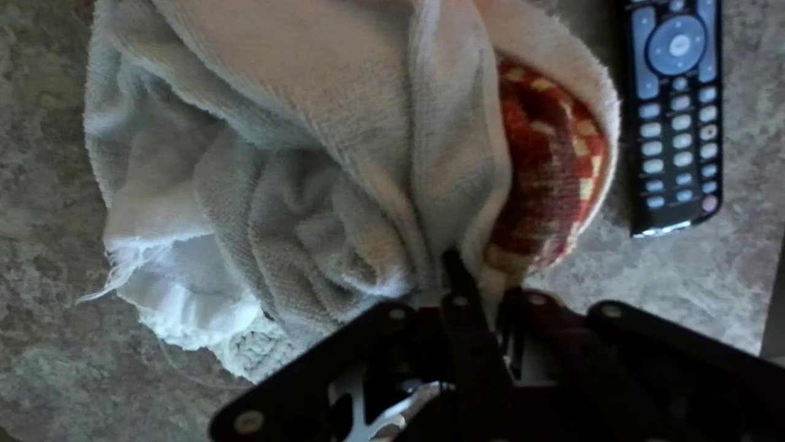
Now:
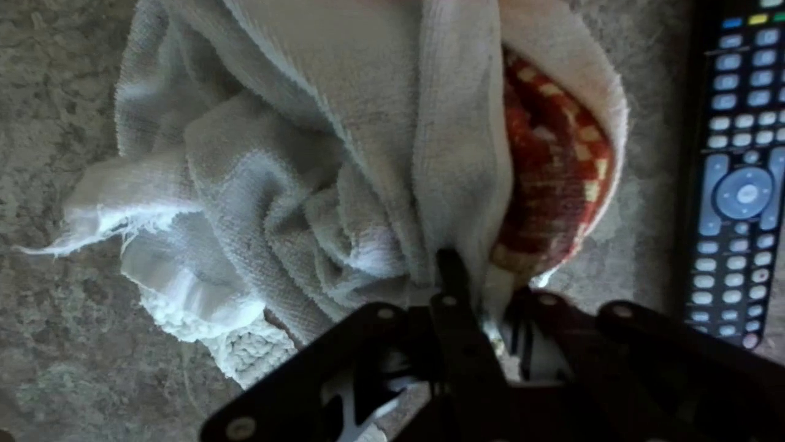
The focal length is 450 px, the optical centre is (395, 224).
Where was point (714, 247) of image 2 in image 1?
[656, 109]
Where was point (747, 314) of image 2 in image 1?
[701, 175]
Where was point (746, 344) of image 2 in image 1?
[705, 207]
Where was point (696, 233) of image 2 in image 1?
[636, 98]
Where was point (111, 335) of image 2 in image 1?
[76, 310]
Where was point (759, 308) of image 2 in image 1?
[713, 167]
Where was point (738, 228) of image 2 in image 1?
[677, 85]
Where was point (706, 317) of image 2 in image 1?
[661, 185]
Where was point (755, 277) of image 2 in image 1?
[703, 135]
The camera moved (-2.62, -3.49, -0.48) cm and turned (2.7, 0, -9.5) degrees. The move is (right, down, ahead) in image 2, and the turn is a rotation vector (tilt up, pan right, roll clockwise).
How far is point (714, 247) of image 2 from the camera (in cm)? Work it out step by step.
In image 1: (656, 109)
Lens distortion: small
Without the rotation = (656, 109) rotated by (-2.7, 0, 9.5) degrees = (667, 175)
Shift in y = 175 - 247 = -72 px
Pixels from centre = 175 - 224 = -49 px
Depth = (focal length · move down - pixels from centre · move ahead) / shift = (450 · (-3.49) - (-49) · (-0.48)) / (-72) = (-1570.5 - 23.52) / (-72) = -1594.02 / (-72) = 22.1 cm
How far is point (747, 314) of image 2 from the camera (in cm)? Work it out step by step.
In image 1: (701, 175)
Lens distortion: small
Without the rotation = (701, 175) rotated by (-2.7, 0, 9.5) degrees = (703, 247)
Shift in y = 247 - 314 = -67 px
Pixels from centre = 247 - 224 = 23 px
Depth = (focal length · move down - pixels from centre · move ahead) / shift = (450 · (-3.49) - 23 · (-0.48)) / (-67) = (-1570.5 - (-11.04)) / (-67) = -1559.46 / (-67) = 23.3 cm
